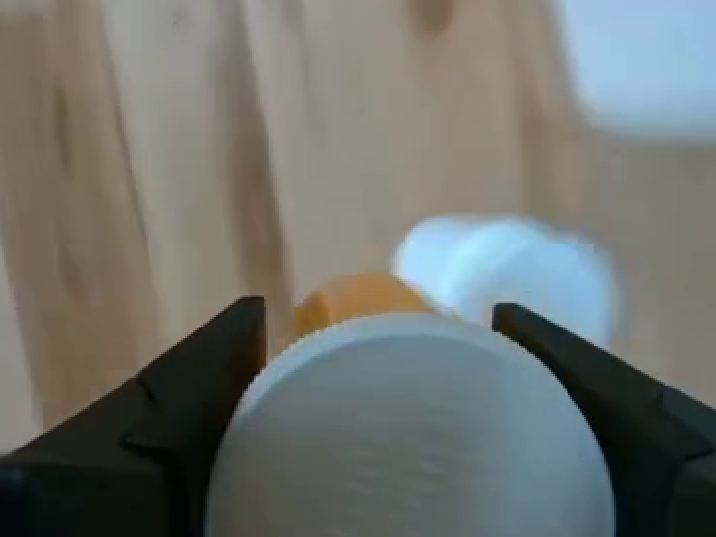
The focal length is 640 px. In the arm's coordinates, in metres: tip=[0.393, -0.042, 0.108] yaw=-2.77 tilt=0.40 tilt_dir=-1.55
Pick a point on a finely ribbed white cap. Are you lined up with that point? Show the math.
Finely ribbed white cap: at (410, 447)
Where the gripper would land: (390, 336)
Offset right in the picture: about -0.008 m (measured parallel to the ground, though from here the point appears right of the landing spot)
Offset up in the picture: about -0.006 m
Picture right, in the arm's axes = (cos(yaw), sin(yaw)) = (cos(-2.77), sin(-2.77)) = (-0.932, -0.363)
Picture up, in the arm's axes = (-sin(yaw), cos(yaw)) = (0.363, -0.932)
Move = offset right * picture right + offset up * picture up = -0.008 * (-0.932, -0.363) + (-0.006) * (0.363, -0.932) = (0.005, 0.008) m
Goal = tip + move = (0.393, -0.042) + (0.005, 0.008) = (0.398, -0.034) m
Length of the move = sqrt(0.005^2 + 0.008^2) = 0.009 m
Lined up (within 0.02 m)? 0.009 < 0.02, so yes
